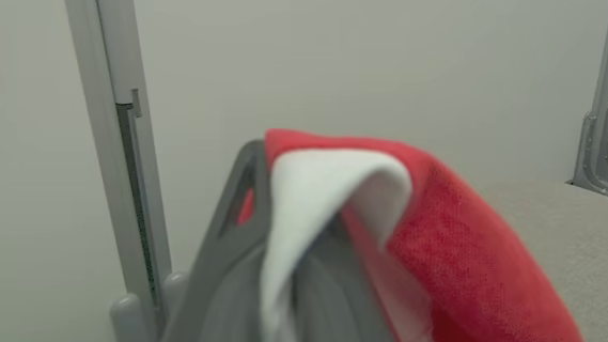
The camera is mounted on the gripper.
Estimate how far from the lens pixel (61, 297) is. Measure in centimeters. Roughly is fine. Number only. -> 61
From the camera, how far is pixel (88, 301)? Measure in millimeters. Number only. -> 633
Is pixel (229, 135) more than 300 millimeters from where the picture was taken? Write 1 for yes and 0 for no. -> 1
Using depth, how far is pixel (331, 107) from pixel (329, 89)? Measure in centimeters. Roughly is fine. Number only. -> 3
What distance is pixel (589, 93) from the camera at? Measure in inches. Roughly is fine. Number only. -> 42
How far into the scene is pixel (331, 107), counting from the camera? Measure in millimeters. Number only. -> 736
